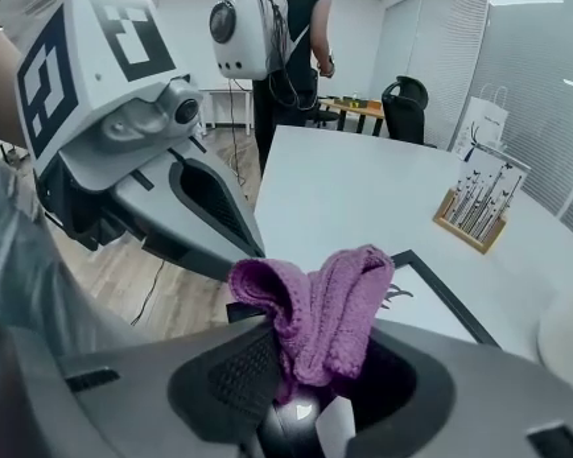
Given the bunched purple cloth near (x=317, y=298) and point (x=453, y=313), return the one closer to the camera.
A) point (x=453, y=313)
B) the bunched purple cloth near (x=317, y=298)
B
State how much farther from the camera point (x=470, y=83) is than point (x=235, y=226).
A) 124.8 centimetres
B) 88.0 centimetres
B
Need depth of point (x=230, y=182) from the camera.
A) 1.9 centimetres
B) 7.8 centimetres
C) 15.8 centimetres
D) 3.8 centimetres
C
